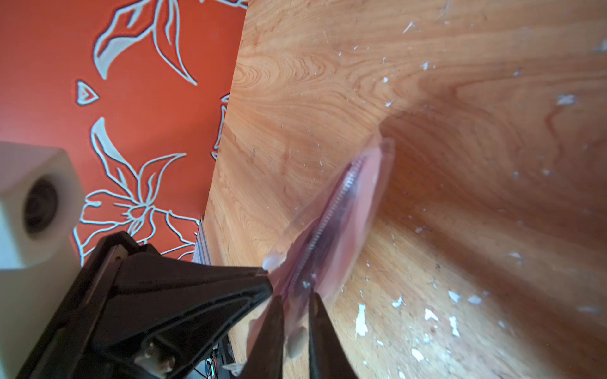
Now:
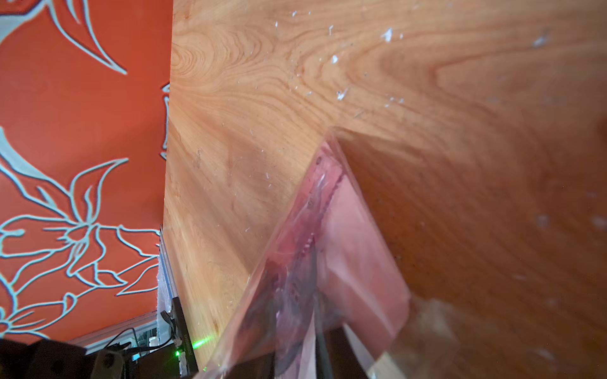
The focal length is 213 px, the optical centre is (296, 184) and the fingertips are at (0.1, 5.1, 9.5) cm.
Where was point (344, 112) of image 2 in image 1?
[390, 115]
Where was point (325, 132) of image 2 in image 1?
[373, 129]
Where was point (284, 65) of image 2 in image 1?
[344, 82]
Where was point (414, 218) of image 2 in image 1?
[436, 182]
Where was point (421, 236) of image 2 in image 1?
[441, 193]
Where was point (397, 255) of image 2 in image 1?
[423, 208]
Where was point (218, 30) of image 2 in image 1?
[286, 55]
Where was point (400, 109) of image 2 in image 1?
[431, 112]
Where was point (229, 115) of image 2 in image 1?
[289, 119]
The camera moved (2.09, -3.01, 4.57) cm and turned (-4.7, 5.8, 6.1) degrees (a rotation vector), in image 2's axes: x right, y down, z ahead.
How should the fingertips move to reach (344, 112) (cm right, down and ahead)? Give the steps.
Match in image 1: (390, 115)
Lens distortion: small
Corrected for the turn = (390, 115) rotated by (4.7, -5.8, -6.1) degrees = (359, 90)
Shift in y = 90 - 112 = -22 px
Pixels from centre = 90 - 184 = -94 px
Depth = (focal length · move down - pixels from centre · move ahead) / shift = (213 · (-3.01) - (-94) · 4.57) / (-22) = (-641.13 - (-429.58)) / (-22) = -211.55 / (-22) = 9.6 cm
Right of the camera = (x - centre x) · depth / focal length = (344 - 296) · 9.6 / 213 = 2.2 cm
Down from the camera = (y - centre y) · depth / focal length = (112 - 184) · 9.6 / 213 = -3.2 cm
From the fingertips = (right, down, depth) - fingertips = (2.2, -3.2, 9.6) - (0.1, 5.1, 9.5) = (2.1, -8.3, 0.1) cm
Between the fingers? no
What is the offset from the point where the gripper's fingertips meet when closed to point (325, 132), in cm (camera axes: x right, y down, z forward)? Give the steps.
Match in image 1: (373, 129)
Lens distortion: small
Corrected for the turn = (373, 129) rotated by (4.7, -5.8, -6.1) degrees = (344, 105)
Shift in y = 105 - 132 = -27 px
Pixels from centre = 105 - 184 = -79 px
Depth = (focal length · move down - pixels from centre · move ahead) / shift = (213 · (-3.01) - (-79) · 4.57) / (-27) = (-641.13 - (-361.03)) / (-27) = -280.1 / (-27) = 10.4 cm
Right of the camera = (x - centre x) · depth / focal length = (325 - 296) · 10.4 / 213 = 1.4 cm
Down from the camera = (y - centre y) · depth / focal length = (132 - 184) · 10.4 / 213 = -2.5 cm
From the fingertips = (right, down, depth) - fingertips = (1.4, -2.5, 10.4) - (0.1, 5.1, 9.5) = (1.3, -7.6, 0.9) cm
Between the fingers? no
